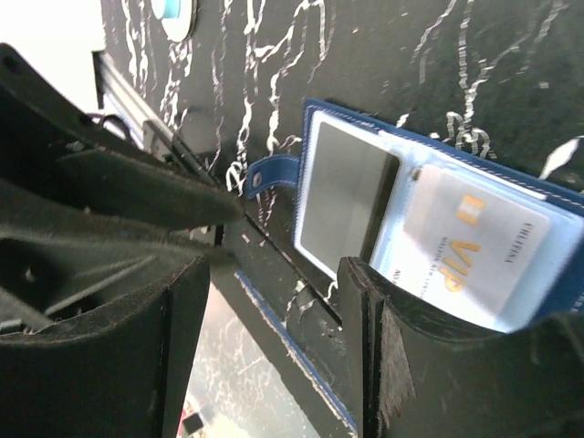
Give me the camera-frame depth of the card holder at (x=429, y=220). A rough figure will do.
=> 16 cm
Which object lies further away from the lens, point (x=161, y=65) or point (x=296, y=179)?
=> Point (x=161, y=65)
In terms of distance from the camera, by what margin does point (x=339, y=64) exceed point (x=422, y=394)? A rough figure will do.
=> 13 cm
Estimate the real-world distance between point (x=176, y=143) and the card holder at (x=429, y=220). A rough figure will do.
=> 31 cm
